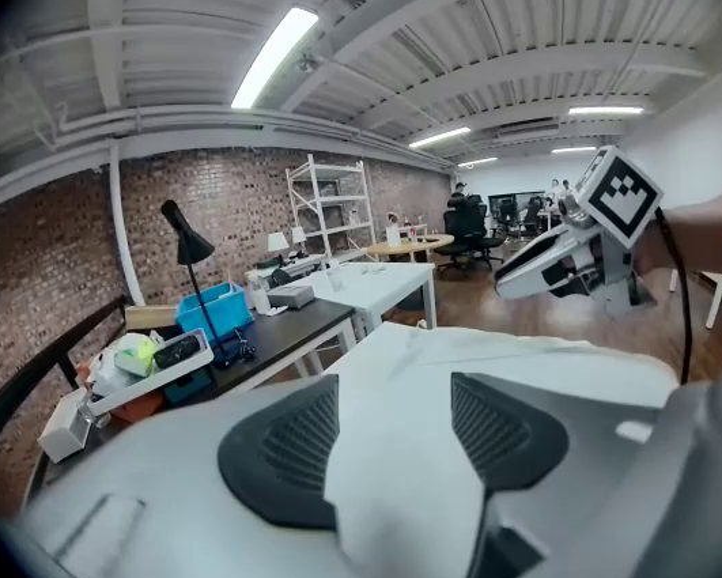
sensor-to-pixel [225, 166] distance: 2.12 m
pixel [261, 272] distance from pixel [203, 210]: 1.11 m
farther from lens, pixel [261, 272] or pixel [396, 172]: pixel [396, 172]
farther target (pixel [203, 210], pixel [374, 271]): pixel [203, 210]
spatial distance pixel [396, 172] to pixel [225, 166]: 3.65 m
